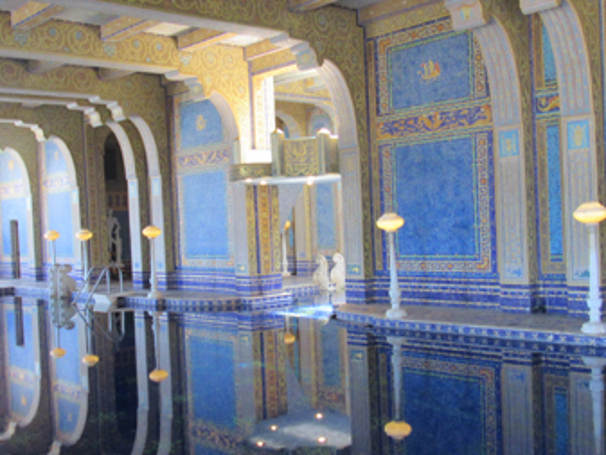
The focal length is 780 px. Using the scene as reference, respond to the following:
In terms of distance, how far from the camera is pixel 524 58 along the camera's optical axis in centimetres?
989

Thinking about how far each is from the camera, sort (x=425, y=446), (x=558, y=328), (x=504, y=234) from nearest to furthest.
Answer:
(x=425, y=446) → (x=558, y=328) → (x=504, y=234)

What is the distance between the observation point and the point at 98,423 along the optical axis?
5899 millimetres

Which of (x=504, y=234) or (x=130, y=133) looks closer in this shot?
(x=504, y=234)

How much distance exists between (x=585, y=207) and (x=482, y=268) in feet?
8.24

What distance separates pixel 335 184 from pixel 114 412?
1280 centimetres

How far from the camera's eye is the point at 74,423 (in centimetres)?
597

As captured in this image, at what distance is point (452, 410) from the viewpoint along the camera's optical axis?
5555 mm

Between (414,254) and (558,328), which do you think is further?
(414,254)

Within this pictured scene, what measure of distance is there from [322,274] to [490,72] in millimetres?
6730

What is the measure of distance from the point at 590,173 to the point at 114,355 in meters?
5.82

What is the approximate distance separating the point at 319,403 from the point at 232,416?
723 millimetres

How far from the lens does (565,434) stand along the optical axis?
476cm

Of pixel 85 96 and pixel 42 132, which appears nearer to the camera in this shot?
pixel 85 96

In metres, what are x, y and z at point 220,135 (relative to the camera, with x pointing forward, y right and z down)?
(14.62, -1.54, -1.70)

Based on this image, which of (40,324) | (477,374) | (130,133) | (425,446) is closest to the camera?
(425,446)

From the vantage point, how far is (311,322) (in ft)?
37.0

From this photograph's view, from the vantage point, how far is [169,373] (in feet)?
25.4

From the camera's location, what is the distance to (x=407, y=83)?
37.2 feet

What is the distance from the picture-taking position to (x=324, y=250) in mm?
18859

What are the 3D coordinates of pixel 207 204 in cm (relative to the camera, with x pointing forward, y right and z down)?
(1502, -182, -44)

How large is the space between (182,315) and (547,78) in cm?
680

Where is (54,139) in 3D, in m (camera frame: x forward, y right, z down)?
(18.34, -5.80, -2.05)
